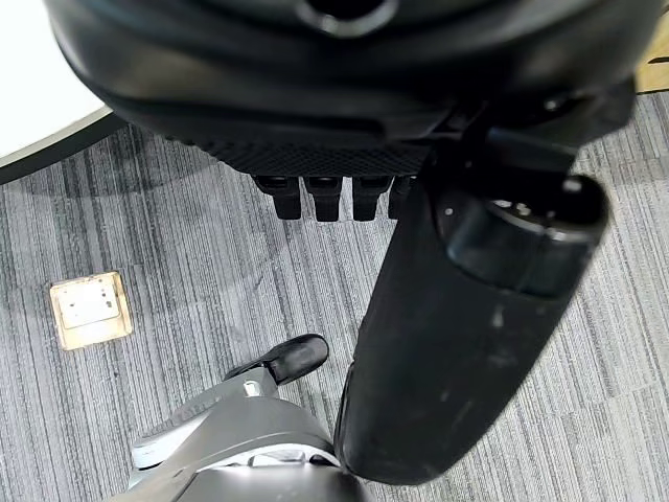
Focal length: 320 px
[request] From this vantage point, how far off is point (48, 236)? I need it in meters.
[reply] Depth: 0.556m.
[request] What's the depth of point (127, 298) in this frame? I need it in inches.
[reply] Around 22.2in.
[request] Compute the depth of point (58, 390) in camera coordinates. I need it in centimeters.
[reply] That's 53.8cm.
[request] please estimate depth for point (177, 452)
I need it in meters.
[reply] Close to 0.171m.
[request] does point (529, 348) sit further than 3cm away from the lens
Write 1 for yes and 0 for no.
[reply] 1
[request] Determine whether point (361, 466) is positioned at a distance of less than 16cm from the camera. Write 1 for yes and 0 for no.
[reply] 1
